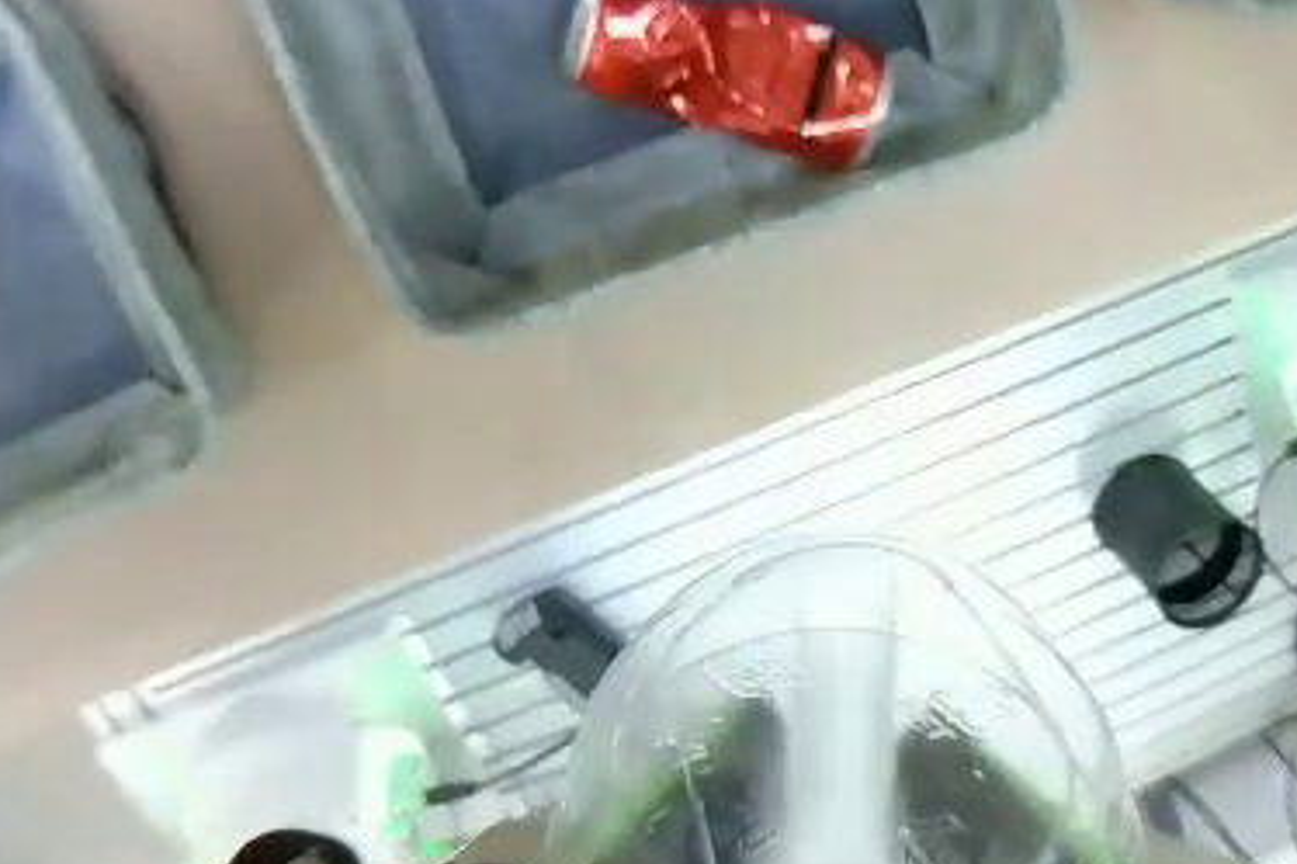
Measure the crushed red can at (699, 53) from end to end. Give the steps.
Physical span ≈ 12.9 cm
Endpoints: (577, 13), (883, 115)
Apparent span = √((883 − 577)² + (115 − 13)²) = 323 px
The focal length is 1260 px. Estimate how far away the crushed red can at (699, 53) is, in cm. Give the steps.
Distance = focal length × physical span ÷ apparent span = 1260 × 12.9 ÷ 323 = 50.3 cm
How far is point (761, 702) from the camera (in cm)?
12.4
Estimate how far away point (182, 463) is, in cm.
49.9
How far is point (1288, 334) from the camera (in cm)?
78.5
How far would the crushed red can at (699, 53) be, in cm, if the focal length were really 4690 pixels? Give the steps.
Distance = focal length × physical span ÷ apparent span = 4690 × 12.9 ÷ 323 = 187.3 cm
